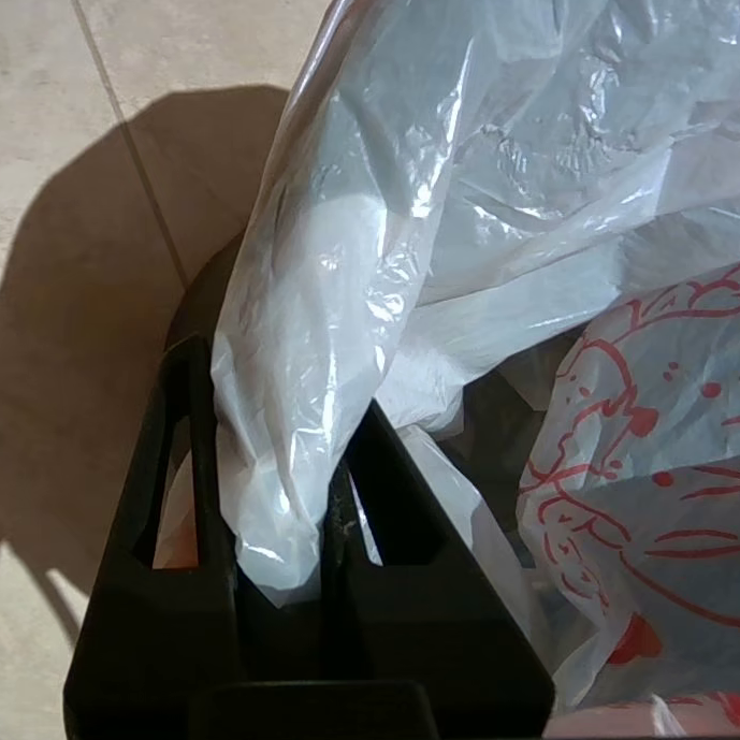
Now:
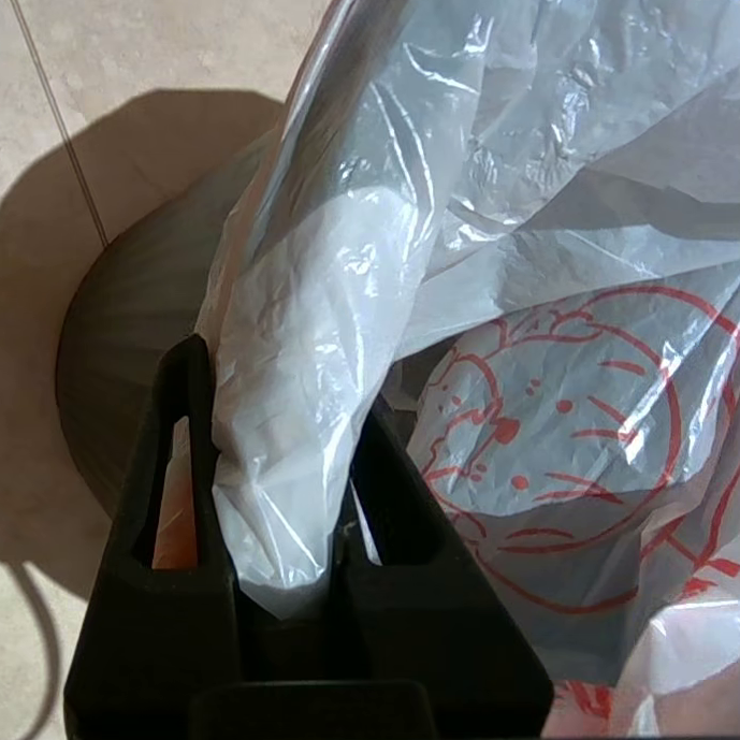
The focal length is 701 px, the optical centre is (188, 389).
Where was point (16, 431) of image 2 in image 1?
[93, 450]
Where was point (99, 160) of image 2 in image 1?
[170, 183]
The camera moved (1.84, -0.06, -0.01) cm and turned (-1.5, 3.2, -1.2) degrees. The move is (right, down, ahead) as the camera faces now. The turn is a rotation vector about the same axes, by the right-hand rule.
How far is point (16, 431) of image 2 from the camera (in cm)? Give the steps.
In image 1: (93, 450)
Lens distortion: small
Corrected for the turn = (93, 450) rotated by (1.5, -3.2, 1.2) degrees = (52, 430)
Parallax in x = 52 - 16 = 36 px
Pixels from centre = 52 - 188 = -136 px
Depth = (focal length · move right - pixels from centre · move ahead) / parallax = (701 · 1.84 - (-136) · (-0.01)) / 36 = (1289.84 - 1.36) / 36 = 1288.48 / 36 = 35.8 cm
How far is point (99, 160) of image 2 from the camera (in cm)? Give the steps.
In image 1: (170, 183)
Lens distortion: small
Corrected for the turn = (170, 183) rotated by (1.5, -3.2, 1.2) degrees = (135, 162)
Parallax in x = 135 - 99 = 36 px
Pixels from centre = 135 - 188 = -53 px
Depth = (focal length · move right - pixels from centre · move ahead) / parallax = (701 · 1.84 - (-53) · (-0.01)) / 36 = (1289.84 - 0.53) / 36 = 1289.31 / 36 = 35.8 cm
